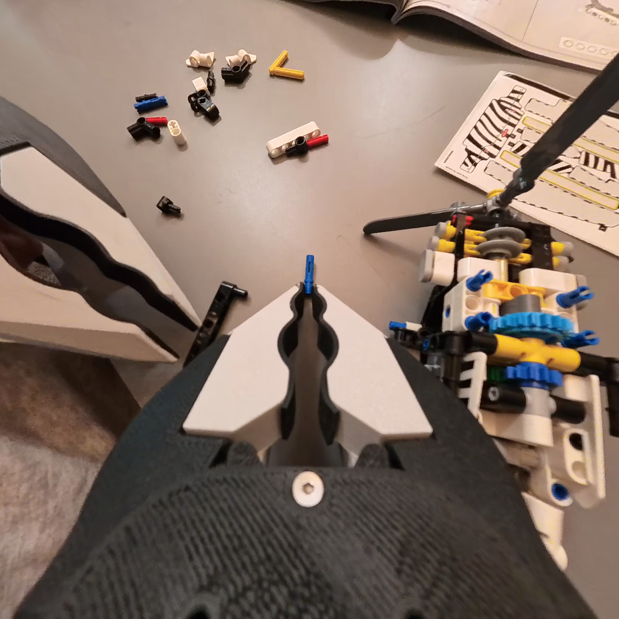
The scene depth at the part-built helicopter model at <502, 335> is 0.09 m.
The grey table at <254, 214> appears at a camera distance of 0.17 m.
In camera coordinates, the point at <49, 586> has a depth of 0.04 m.
In camera coordinates, the sticker sheet at <475, 147> has a depth of 0.18 m.
The small blue pin at <309, 273> lies at a distance from the grey table at <254, 214> of about 0.06 m.
